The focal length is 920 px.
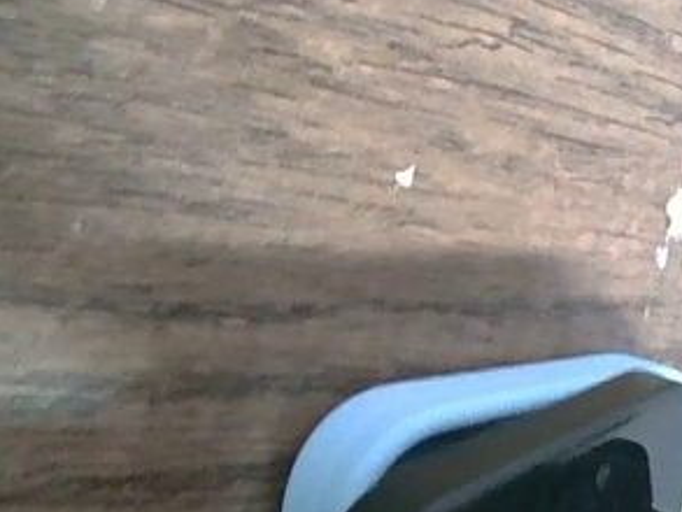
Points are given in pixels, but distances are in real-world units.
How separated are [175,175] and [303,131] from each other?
1.6 cm

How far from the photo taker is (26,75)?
0.267 feet

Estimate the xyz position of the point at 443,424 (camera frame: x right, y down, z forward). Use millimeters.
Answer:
(12, 20, 106)

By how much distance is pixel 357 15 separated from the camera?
0.10 m

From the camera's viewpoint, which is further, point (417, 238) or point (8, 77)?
point (417, 238)

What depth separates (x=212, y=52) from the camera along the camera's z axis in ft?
0.30

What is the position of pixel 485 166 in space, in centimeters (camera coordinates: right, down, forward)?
(1.9, -1.1, 12.0)

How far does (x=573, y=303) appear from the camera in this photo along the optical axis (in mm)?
137

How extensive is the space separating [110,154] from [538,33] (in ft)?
0.20

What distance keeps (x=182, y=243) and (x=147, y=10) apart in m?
0.02

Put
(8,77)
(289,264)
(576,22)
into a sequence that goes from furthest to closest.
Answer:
(576,22)
(289,264)
(8,77)

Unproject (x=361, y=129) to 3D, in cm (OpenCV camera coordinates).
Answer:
(0.2, -1.4, 10.6)

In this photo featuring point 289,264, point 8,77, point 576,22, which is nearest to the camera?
point 8,77

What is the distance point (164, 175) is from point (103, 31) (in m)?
0.01

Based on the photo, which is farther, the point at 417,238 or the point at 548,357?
the point at 548,357

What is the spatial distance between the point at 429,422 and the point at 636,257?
58 mm

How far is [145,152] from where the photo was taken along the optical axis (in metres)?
0.09

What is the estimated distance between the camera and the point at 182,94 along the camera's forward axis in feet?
0.30

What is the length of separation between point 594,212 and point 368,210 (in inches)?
1.75

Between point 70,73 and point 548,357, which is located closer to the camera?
point 70,73

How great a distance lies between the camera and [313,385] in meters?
0.11

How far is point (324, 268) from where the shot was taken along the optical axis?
106 millimetres

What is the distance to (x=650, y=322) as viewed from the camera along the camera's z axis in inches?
5.97
